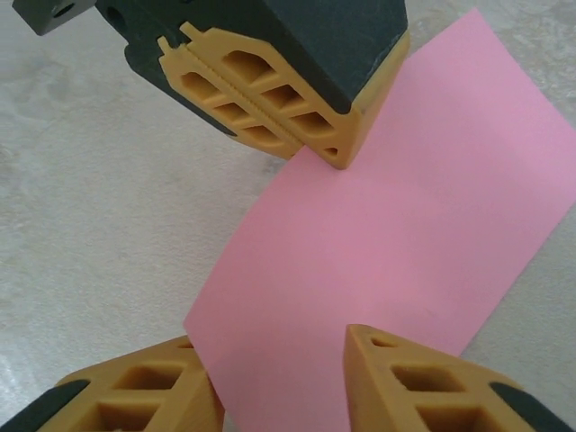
Is the separation between the spot at pixel (151, 137) and the camera under 0.086 m? (yes/no) -> No.
Is the separation between the spot at pixel (534, 370) and the camera under 0.18 m? (yes/no) -> Yes.
Is the separation between the spot at pixel (157, 351) and the camera under 0.03 m? (yes/no) -> No.
Is the separation between the spot at pixel (535, 279) and the camera under 0.06 m? (yes/no) -> No.
Is the separation between the spot at pixel (407, 312) and the camera under 0.24 m? (yes/no) -> Yes.
Is the separation between the spot at pixel (508, 111) and the camera under 0.4 m? (yes/no) -> Yes.
How far is the spot at pixel (184, 355) from where the picture was taken? (Unit: m) Reply in plain English. -> Its depth is about 0.074 m.
How far is the spot at pixel (407, 312) from the spot at pixel (157, 351)? (Unit: m) Reply in plain English. -> Best guess: 0.098 m.
